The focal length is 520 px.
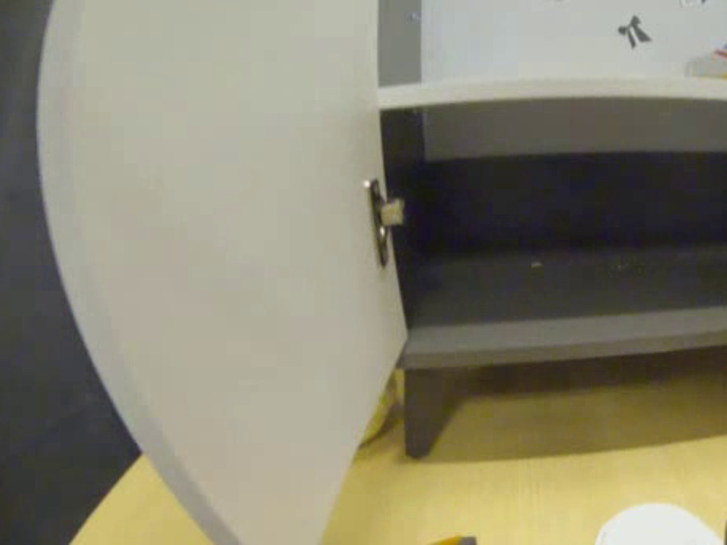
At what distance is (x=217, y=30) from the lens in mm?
179

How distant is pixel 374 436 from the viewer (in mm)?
508

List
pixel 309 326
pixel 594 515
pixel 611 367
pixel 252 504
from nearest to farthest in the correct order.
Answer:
1. pixel 252 504
2. pixel 309 326
3. pixel 594 515
4. pixel 611 367

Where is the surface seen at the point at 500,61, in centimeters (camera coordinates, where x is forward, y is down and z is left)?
(50.0, -26.2, -12.8)

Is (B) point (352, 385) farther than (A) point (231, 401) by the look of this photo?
Yes

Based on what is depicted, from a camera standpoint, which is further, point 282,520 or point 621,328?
point 621,328

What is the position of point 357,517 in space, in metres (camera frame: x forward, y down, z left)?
(0.400, 0.232, 0.025)

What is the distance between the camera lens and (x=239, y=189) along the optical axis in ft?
0.692

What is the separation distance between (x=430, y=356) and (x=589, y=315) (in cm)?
14.4

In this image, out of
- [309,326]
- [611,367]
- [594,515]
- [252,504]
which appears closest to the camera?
[252,504]

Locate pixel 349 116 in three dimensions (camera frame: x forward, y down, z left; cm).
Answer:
(33.6, -11.7, 1.7)

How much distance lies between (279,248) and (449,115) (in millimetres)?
369

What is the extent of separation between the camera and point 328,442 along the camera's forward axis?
26.6 cm

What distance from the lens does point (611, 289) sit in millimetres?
442

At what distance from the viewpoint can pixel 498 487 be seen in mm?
394

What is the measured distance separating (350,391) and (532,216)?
14.41 inches

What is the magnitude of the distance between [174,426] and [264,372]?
0.068m

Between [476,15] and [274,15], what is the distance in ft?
1.169

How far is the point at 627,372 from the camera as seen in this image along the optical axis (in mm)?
507

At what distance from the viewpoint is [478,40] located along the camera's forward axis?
49.7 centimetres

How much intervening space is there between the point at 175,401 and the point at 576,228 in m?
0.524

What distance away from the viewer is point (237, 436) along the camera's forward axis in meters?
0.190
